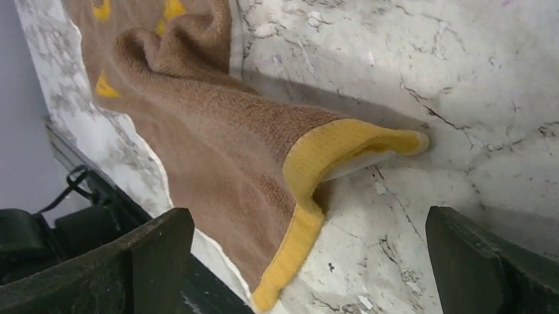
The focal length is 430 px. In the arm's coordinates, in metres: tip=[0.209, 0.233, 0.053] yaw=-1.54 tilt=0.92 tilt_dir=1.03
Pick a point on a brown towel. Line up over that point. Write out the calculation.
Brown towel: pixel (248, 149)
Where the gripper would land: (386, 178)
Gap right in the image ≈ -0.035 m
Gap up in the image ≈ 0.015 m
Image right, in the arm's axes = (cos(yaw), sin(yaw)) = (cos(-1.54), sin(-1.54)) = (0.031, -1.000)
Image up, in the arm's axes = (-sin(yaw), cos(yaw)) = (1.000, 0.031)
Move = gap right * image right + gap up * image up = -0.035 * (0.031, -1.000) + 0.015 * (1.000, 0.031) = (0.014, 0.035) m
New position = tip + move = (0.209, 0.233) + (0.014, 0.035) = (0.223, 0.268) m
Length of the move = sqrt(0.014^2 + 0.035^2) = 0.038 m
Lined up before the move (within 0.02 m)? 0.038 >= 0.02, so no
